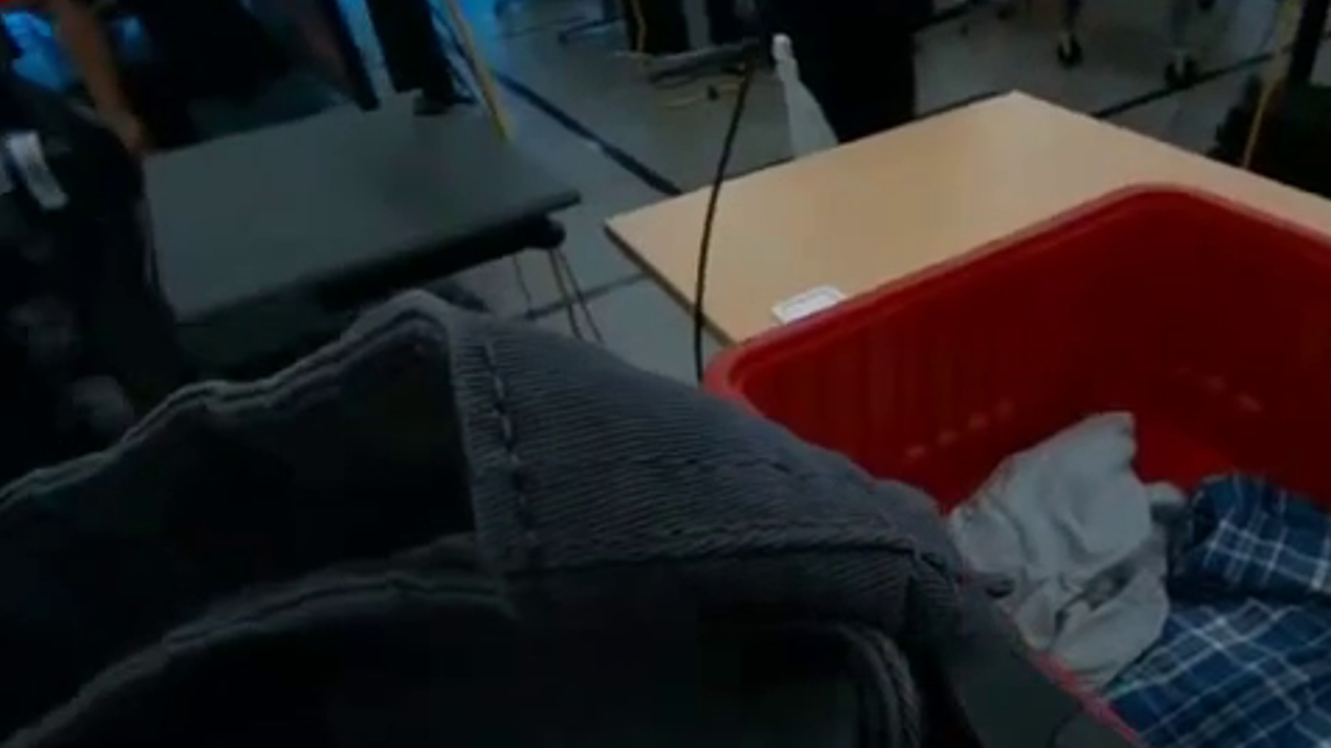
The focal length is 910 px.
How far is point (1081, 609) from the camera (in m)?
0.579
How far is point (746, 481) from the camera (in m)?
0.091
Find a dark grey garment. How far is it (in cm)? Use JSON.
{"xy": [400, 523], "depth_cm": 11.1}
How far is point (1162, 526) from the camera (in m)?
0.640
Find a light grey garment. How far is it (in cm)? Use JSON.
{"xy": [1056, 528], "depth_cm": 62.2}
